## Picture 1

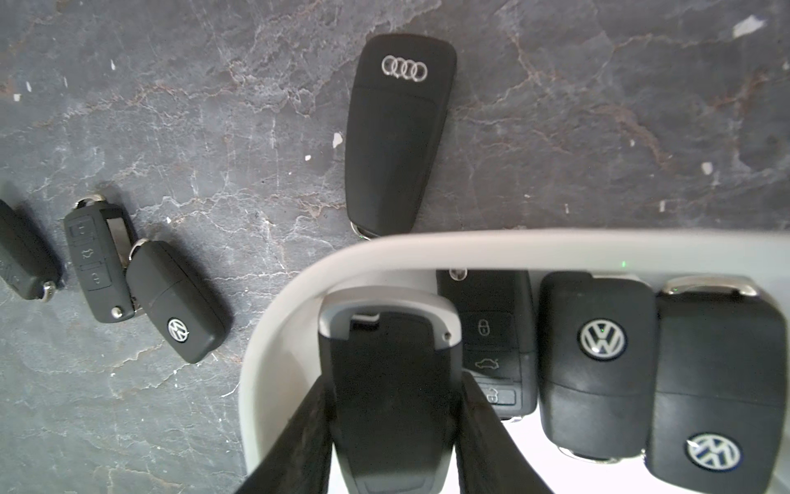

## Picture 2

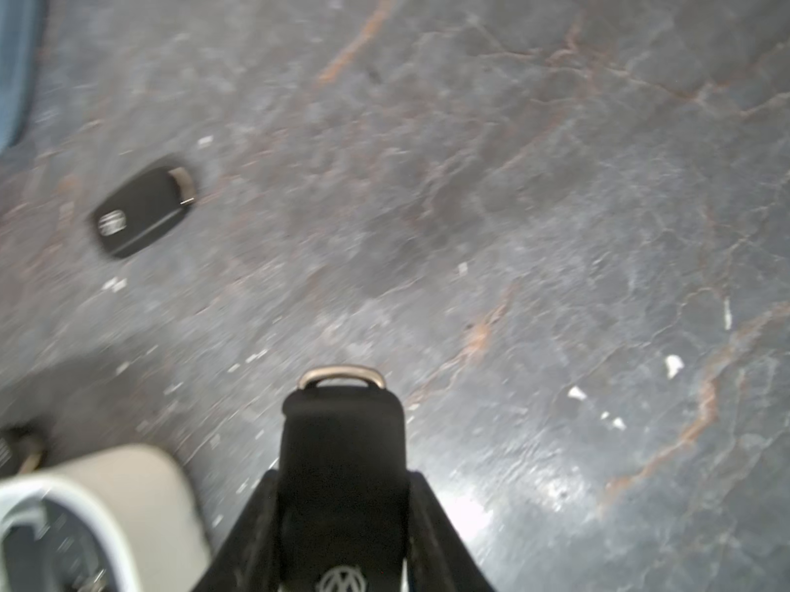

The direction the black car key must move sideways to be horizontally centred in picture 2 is right.
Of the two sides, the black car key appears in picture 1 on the left.
